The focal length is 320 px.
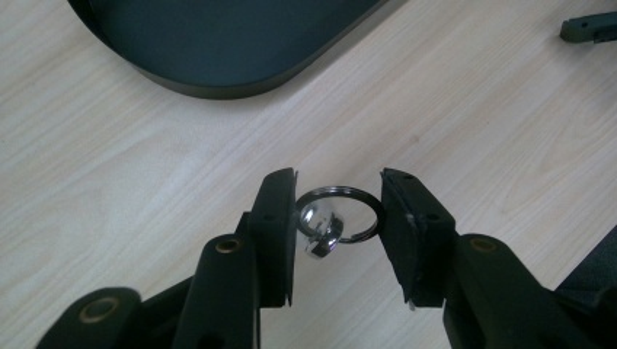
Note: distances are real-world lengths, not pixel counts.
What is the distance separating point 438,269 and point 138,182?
0.559 feet

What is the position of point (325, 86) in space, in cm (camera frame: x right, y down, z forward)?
(1.1, -5.7, 20.2)

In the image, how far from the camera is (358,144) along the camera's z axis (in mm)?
206

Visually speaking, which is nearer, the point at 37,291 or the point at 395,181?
the point at 395,181

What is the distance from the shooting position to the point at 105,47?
181 mm

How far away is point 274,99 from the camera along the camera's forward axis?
0.647 feet

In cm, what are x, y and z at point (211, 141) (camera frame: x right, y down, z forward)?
(-5.9, -2.0, 19.1)

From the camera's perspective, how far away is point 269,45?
19.6 cm

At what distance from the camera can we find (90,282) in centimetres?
18.1

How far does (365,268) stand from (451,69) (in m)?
0.148

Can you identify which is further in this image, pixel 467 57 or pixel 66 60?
pixel 467 57

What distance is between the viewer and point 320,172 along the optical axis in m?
0.202

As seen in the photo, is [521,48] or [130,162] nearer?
[130,162]

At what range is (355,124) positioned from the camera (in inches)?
8.10

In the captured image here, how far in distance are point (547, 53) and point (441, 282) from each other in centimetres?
23.5

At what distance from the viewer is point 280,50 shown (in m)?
0.197

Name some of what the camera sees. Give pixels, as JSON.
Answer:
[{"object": "small shiny metal knob", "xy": [320, 230]}]

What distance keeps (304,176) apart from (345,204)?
0.032m
